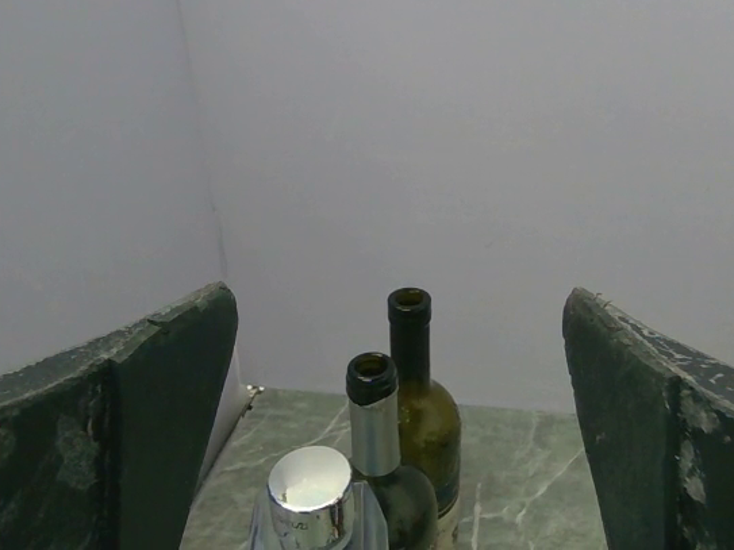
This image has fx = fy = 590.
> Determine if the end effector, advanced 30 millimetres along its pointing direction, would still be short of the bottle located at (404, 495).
No.
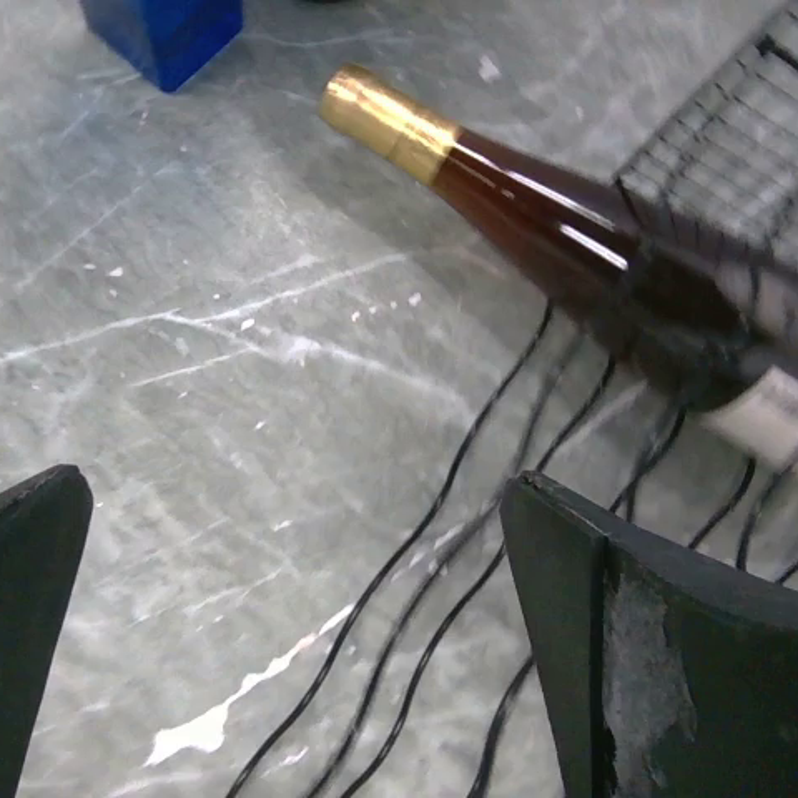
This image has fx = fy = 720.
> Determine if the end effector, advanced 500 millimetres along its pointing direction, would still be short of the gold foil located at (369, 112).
No.
